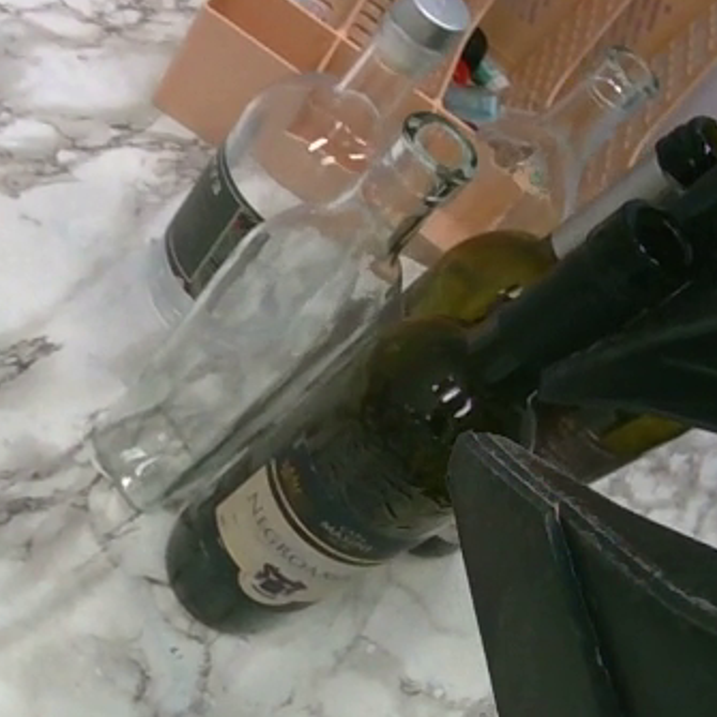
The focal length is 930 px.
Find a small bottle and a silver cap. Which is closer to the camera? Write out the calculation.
Small bottle: at (300, 294), depth: about 34.4 cm
Silver cap: at (426, 16), depth: about 38.8 cm
Compare the depths: 34.4 < 38.8
Closer to the camera: small bottle
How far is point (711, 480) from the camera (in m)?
0.700
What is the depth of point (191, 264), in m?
0.506
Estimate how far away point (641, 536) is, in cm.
10.0
